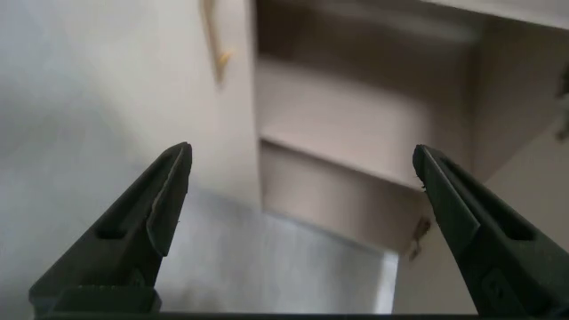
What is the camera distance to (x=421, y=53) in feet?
2.370

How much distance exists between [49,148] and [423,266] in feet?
2.614

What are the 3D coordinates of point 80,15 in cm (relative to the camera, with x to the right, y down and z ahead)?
(-33.0, -23.2, 46.9)

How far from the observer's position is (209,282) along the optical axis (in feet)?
2.572

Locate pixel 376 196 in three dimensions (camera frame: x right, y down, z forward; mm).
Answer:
(244, 99, 758)

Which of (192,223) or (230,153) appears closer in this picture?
(230,153)

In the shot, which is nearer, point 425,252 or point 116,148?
point 425,252

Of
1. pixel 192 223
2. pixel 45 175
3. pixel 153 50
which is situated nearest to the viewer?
pixel 153 50

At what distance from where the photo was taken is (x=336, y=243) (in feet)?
2.667

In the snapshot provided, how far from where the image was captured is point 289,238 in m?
0.847

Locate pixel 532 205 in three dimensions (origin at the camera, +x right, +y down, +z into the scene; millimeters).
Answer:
(256, 49, 294)

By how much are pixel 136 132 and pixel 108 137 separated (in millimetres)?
96

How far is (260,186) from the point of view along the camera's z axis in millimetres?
682

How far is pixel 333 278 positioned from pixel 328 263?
4.1 centimetres

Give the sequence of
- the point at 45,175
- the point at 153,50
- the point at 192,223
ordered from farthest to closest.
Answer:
1. the point at 192,223
2. the point at 45,175
3. the point at 153,50

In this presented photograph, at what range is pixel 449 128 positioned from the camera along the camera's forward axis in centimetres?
55.5

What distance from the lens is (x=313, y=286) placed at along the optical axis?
784 mm

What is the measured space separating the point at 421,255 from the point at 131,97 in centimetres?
66.6

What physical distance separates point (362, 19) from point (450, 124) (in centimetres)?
41.2

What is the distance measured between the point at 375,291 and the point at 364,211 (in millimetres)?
233

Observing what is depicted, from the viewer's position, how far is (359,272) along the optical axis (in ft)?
2.620

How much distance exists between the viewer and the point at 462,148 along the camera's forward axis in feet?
1.708
